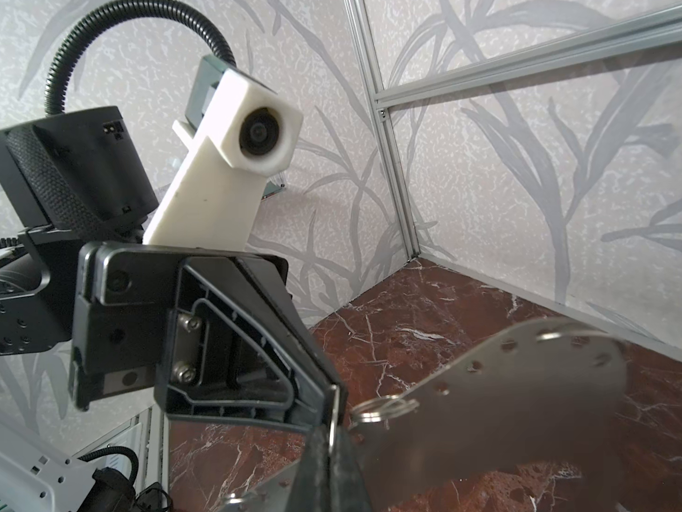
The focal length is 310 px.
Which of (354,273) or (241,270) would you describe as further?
(354,273)

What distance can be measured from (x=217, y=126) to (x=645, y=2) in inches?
19.23

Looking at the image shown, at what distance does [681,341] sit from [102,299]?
0.68 metres

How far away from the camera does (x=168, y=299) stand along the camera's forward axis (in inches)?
4.98

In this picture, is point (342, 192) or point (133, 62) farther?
point (342, 192)

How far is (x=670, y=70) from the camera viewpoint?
368mm

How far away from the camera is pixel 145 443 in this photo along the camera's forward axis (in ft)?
2.02

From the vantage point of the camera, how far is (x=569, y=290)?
0.58 metres

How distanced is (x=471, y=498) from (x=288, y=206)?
0.60 metres

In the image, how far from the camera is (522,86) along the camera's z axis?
1.645 feet

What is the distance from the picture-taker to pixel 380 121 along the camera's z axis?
0.78 metres

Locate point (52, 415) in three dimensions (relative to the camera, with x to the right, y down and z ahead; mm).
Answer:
(-611, 316, 625)

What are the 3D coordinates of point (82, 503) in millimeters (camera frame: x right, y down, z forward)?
(-317, 283, 360)

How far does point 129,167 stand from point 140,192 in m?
0.01

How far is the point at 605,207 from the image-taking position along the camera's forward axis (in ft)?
1.58

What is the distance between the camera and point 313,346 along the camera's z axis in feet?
0.37

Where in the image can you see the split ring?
(382, 407)

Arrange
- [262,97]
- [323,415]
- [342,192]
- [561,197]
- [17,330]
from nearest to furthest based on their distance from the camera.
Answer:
[323,415] → [262,97] → [17,330] → [561,197] → [342,192]
